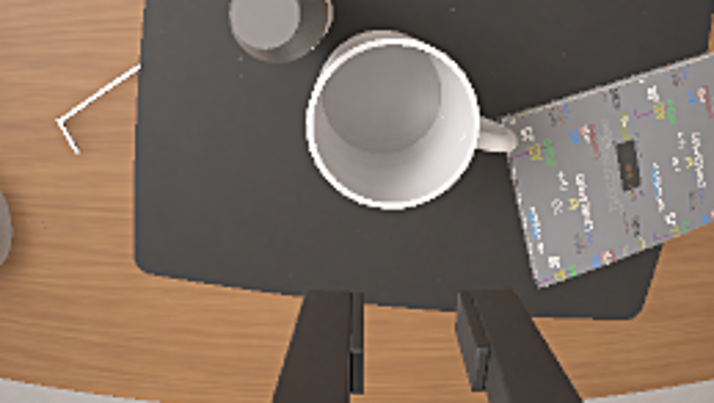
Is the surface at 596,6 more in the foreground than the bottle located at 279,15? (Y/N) N
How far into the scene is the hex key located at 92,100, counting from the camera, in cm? about 39.4 cm
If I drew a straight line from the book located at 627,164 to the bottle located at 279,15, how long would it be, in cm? about 29.3 cm
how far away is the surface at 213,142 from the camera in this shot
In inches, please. about 16.1 in
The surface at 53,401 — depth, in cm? about 132.0 cm
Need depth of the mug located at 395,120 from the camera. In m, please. about 0.402 m
